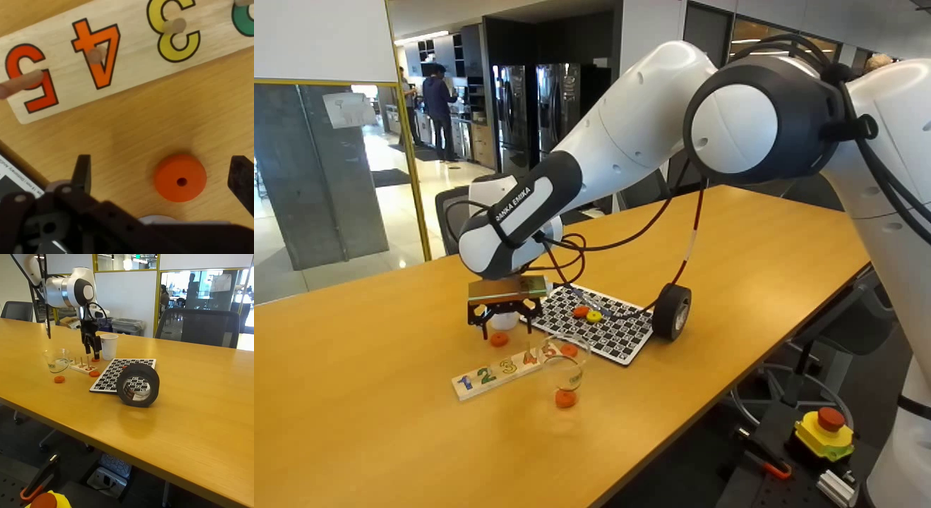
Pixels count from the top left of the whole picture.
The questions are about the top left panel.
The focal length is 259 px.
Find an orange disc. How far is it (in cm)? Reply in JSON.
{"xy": [180, 173], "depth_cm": 18.4}
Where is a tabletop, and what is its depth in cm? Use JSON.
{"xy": [238, 105], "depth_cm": 17.6}
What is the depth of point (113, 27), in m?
0.147
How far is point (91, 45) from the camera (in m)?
0.150
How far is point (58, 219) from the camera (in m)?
0.113
